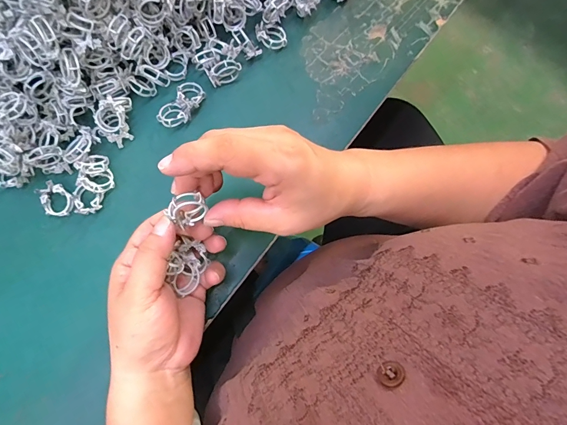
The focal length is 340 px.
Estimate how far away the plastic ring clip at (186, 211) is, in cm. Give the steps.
Endpoints: (169, 220), (204, 198)
True size: about 2.8 cm
Size in pixels = sqrt((204 - 169)^2 + (220 - 198)^2) = 41 px
Distance from the camera = focal length * true size / size in pixels = 340 * 2.8 / 41 = 23.2 cm
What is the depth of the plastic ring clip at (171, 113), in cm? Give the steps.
Endpoints: (156, 116), (190, 116)
True size: about 3.3 cm
Size in pixels = 190 - 156 = 34 px
Distance from the camera = focal length * true size / size in pixels = 340 * 3.3 / 34 = 33.0 cm
